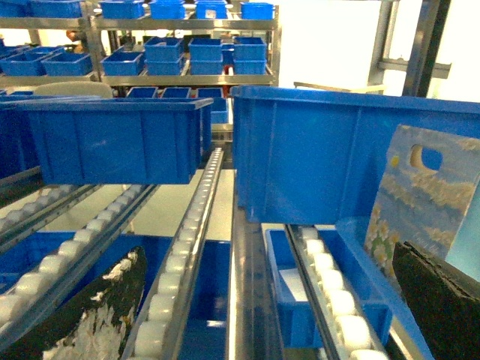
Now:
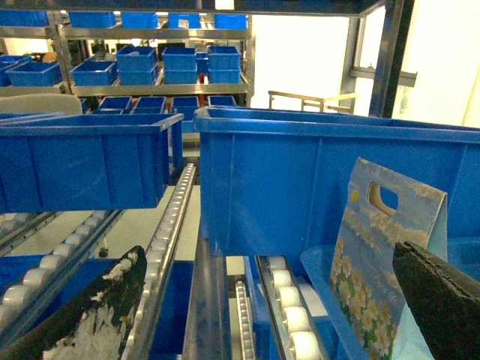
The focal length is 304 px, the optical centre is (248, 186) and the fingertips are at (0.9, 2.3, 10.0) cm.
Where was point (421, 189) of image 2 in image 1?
[468, 143]
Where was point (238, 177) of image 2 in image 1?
[276, 144]
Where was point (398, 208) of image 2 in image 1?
[442, 165]
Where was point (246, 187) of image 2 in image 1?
[284, 155]
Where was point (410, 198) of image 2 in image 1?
[456, 153]
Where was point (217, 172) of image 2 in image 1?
[257, 138]
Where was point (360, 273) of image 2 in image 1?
[398, 234]
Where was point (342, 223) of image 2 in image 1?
[379, 190]
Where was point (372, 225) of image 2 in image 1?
[413, 185]
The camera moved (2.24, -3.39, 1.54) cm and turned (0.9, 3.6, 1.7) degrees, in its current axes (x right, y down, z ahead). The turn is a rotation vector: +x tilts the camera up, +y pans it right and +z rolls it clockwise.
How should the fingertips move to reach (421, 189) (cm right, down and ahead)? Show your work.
Same point in image 1: (468, 143)
Lens distortion: small
With the camera's turn undone = (468, 143) rotated by (-0.9, -3.6, -1.7) degrees = (438, 144)
Disparity in y = 144 - 189 = -45 px
Pixels from centre = 144 - 186 = -42 px
Depth = (focal length * move down - pixels from centre * move ahead) / disparity = (304 * (-3.39) - (-42) * 1.54) / (-45) = (-1030.56 - (-64.68)) / (-45) = -965.88 / (-45) = 21.5 cm
Right of the camera ~ 12.4 cm
Down from the camera ~ 0.3 cm
Offset = (right, down, depth) - fingertips = (12.4, 0.3, 21.5) - (0.9, 2.3, 10.0) = (11.5, -2.0, 11.5) cm
Between the fingers? no
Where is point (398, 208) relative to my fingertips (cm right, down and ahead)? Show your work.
Same point in image 1: (442, 165)
Lens distortion: small
With the camera's turn undone = (442, 165) rotated by (-0.9, -3.6, -1.7) degrees = (415, 165)
Disparity in y = 165 - 208 = -43 px
Pixels from centre = 165 - 186 = -21 px
Depth = (focal length * move down - pixels from centre * move ahead) / disparity = (304 * (-3.39) - (-21) * 1.54) / (-43) = (-1030.56 - (-32.34)) / (-43) = -998.22 / (-43) = 23.2 cm
Right of the camera = (x - centre x) * depth / focal length = (398 - 248) * 23.2 / 304 = 11.4 cm
Down from the camera = (y - centre y) * depth / focal length = (208 - 186) * 23.2 / 304 = 1.7 cm
Offset = (right, down, depth) - fingertips = (11.4, 1.7, 23.2) - (0.9, 2.3, 10.0) = (10.5, -0.6, 13.2) cm
Between the fingers? no
